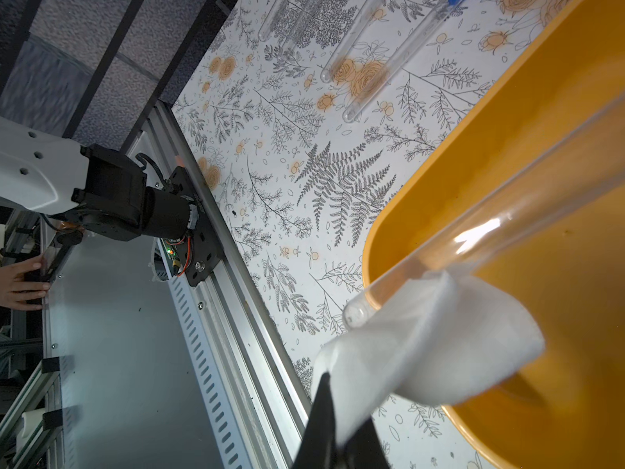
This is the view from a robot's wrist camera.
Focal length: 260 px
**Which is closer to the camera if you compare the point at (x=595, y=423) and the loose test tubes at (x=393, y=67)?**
The point at (x=595, y=423) is closer.

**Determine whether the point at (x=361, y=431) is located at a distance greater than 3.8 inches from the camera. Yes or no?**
No.

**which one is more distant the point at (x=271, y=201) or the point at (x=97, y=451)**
The point at (x=97, y=451) is deeper.

